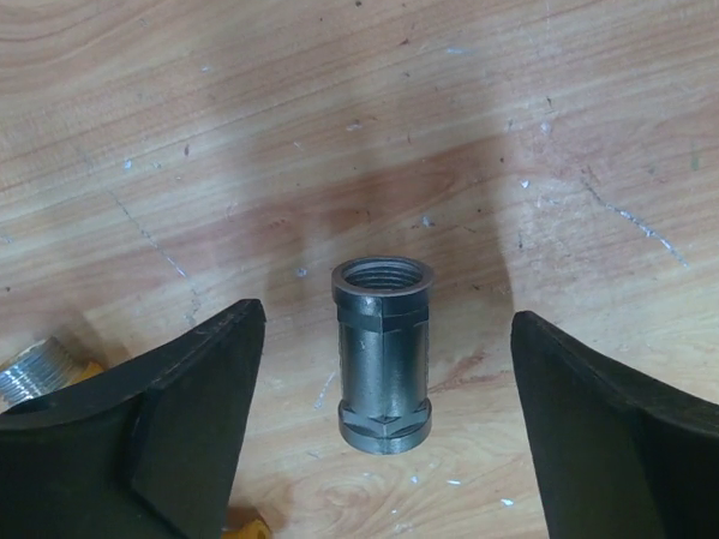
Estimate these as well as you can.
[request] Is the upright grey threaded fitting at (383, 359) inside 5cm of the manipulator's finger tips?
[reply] yes
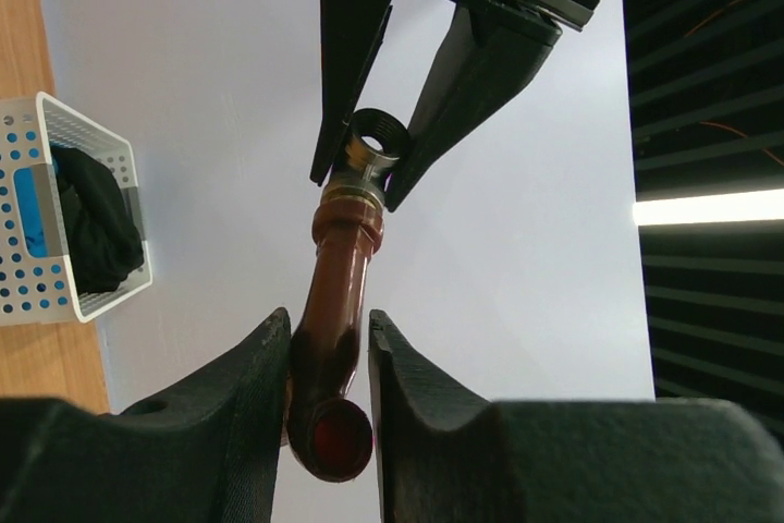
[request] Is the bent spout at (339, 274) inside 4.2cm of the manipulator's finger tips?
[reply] yes
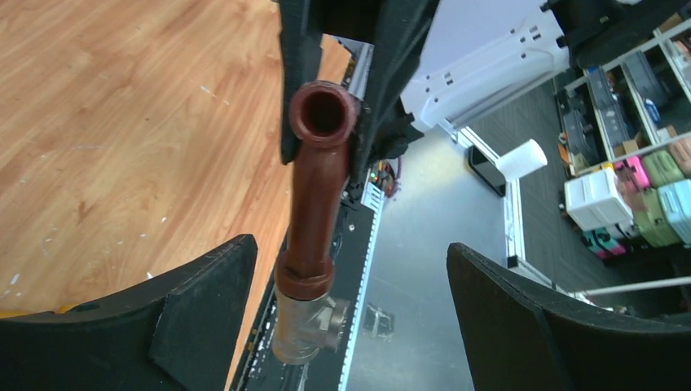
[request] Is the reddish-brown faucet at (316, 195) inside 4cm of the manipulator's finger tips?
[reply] yes
